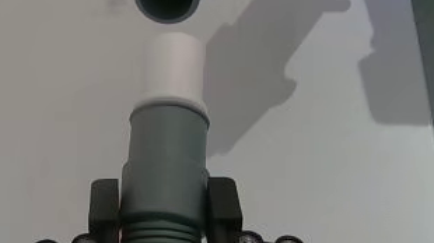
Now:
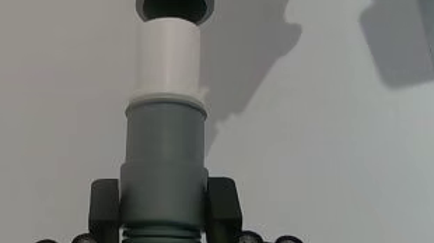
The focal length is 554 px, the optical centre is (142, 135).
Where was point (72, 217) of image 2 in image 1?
[54, 227]
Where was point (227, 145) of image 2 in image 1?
hidden
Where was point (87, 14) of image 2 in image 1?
[110, 51]
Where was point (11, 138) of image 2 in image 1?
[16, 149]
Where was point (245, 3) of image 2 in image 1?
[251, 58]
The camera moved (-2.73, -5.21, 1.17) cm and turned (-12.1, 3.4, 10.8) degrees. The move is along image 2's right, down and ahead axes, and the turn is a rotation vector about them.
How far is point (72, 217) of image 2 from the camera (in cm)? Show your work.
Same point in image 1: (54, 227)
Lens distortion: small
Without the rotation = (54, 227) rotated by (12.1, -3.4, -10.8) degrees = (29, 128)
Disparity in y = 128 - 217 = -89 px
Pixels from centre = 128 - 135 = -7 px
Depth = (focal length × move down - pixels from centre × move ahead) / disparity = (554 × (-5.21) - (-7) × 1.17) / (-89) = (-2886.34 - (-8.19)) / (-89) = -2878.15 / (-89) = 32.3 cm
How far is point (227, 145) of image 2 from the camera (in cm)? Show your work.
Same point in image 1: hidden, so can't triangulate
Depth ≈ 29.8 cm
